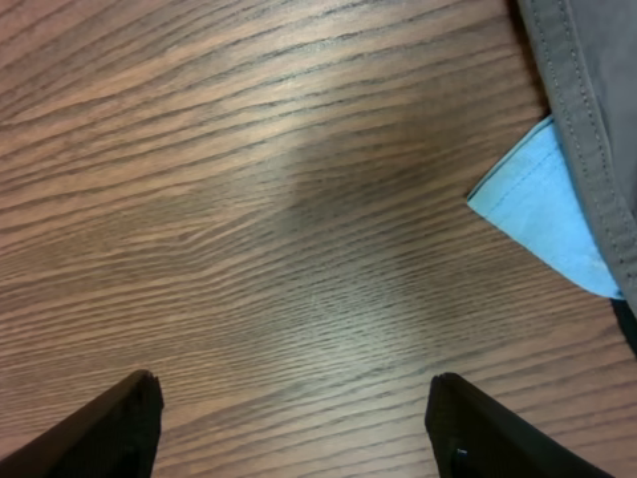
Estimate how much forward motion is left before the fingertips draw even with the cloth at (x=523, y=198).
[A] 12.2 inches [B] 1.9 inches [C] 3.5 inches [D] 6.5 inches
[C]
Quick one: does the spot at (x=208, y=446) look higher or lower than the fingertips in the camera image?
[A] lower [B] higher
[A]
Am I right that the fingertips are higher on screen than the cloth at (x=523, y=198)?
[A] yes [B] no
[B]
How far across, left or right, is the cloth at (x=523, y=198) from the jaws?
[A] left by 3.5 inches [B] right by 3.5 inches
[B]
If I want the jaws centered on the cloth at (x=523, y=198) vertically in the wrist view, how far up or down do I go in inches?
up by 0.6 inches
